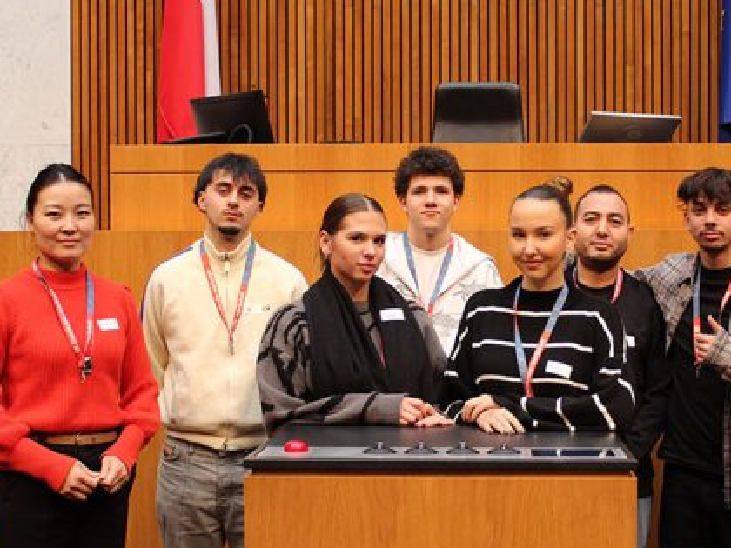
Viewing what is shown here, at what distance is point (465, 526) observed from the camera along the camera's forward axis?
1.87m

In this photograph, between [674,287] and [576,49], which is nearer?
[674,287]

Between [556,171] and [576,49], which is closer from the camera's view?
[556,171]

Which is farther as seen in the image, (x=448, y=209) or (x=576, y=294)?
(x=448, y=209)

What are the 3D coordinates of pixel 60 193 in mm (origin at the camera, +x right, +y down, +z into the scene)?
(-700, -184, 2545)

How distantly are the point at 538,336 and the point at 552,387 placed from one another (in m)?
0.11

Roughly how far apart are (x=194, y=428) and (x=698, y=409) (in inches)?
50.9

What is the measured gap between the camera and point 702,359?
250 cm

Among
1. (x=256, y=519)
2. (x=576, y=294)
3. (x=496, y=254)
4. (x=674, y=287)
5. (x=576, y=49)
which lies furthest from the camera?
(x=576, y=49)

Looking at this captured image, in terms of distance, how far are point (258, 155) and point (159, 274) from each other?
1.04 meters

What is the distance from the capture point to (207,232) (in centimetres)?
293

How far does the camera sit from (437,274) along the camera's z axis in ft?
9.71

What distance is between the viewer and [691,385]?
2685mm

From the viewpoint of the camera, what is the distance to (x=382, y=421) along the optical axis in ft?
7.42

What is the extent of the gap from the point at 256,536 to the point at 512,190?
2147mm

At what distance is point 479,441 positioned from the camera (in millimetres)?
2020

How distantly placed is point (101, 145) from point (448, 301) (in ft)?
12.5

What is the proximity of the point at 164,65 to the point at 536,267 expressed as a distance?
13.3 feet

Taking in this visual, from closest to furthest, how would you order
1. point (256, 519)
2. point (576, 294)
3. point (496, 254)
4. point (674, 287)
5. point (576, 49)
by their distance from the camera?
point (256, 519), point (576, 294), point (674, 287), point (496, 254), point (576, 49)

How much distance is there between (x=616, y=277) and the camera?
9.20 feet

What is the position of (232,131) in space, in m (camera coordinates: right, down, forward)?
(-0.50, -0.54, 4.09)

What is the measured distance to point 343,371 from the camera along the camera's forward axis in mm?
2352

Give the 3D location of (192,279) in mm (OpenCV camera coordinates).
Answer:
(-455, 14, 2894)
